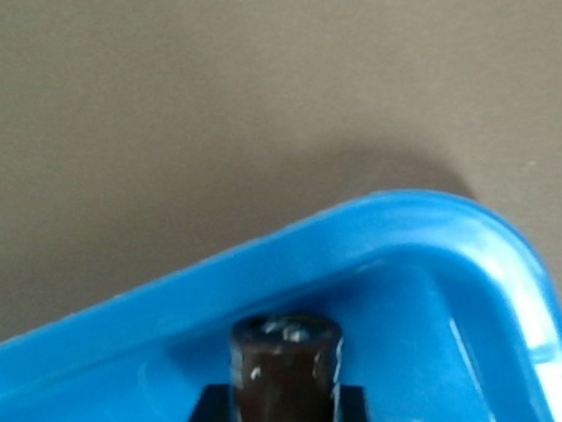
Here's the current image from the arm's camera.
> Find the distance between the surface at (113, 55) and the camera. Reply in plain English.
It's roughly 16.1 cm from the lens.
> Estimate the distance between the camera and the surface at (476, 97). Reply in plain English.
Its depth is about 15.2 cm.
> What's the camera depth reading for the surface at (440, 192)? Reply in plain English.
The camera is 15.8 cm from the surface at (440, 192).
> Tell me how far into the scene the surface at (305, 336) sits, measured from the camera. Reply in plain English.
Looks like 13.5 cm.
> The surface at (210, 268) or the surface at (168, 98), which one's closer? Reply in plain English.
The surface at (210, 268), by the look of it.
